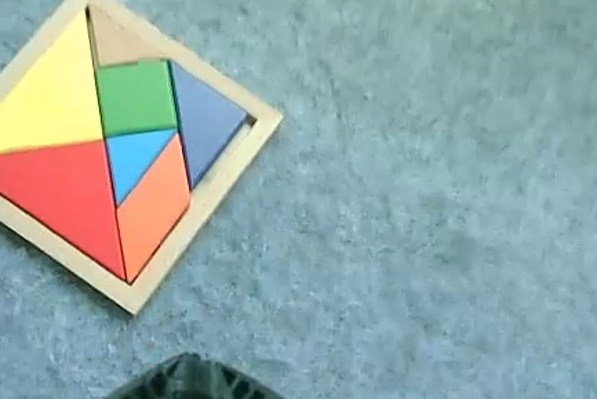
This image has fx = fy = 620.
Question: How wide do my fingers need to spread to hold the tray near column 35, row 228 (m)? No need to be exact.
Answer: 0.12 meters

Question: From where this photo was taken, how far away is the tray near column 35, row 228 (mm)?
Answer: Estimated at 286 millimeters.

